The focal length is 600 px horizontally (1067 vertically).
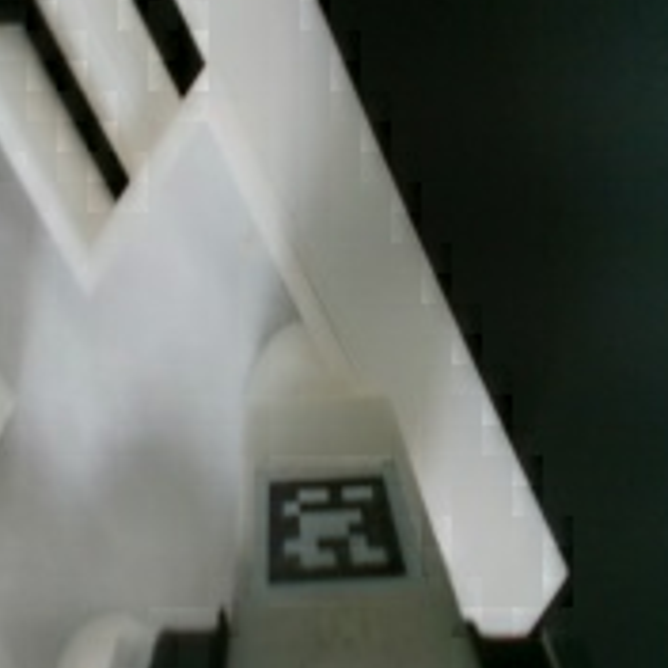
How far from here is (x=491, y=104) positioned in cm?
15.7

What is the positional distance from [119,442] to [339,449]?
0.077m

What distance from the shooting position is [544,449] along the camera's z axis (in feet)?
0.576

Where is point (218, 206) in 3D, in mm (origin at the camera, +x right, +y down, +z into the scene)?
(-29, -18, 147)

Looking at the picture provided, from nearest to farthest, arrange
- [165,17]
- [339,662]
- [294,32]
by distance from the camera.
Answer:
[339,662]
[294,32]
[165,17]

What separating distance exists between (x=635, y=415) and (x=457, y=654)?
0.129 meters

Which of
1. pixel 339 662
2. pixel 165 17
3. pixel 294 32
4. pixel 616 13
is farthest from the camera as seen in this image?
pixel 616 13

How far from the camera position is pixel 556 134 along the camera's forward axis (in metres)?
0.161

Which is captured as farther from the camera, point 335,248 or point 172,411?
point 172,411

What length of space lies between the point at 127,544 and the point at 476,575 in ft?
0.295

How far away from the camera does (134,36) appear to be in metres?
0.126

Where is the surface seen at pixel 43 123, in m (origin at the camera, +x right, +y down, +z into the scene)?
(-0.062, -0.025, 0.126)

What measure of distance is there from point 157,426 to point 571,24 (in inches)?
4.75

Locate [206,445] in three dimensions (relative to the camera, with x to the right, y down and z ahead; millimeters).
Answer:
(-34, 17, 156)

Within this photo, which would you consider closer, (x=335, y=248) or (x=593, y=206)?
(x=335, y=248)

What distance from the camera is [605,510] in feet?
0.598

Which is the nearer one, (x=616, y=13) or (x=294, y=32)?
(x=294, y=32)

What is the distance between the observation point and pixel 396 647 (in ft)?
0.239

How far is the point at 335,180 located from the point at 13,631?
0.363 ft

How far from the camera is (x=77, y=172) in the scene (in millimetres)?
132

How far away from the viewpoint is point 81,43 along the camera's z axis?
12.3cm

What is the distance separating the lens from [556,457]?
17.7cm

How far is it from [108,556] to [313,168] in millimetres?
84
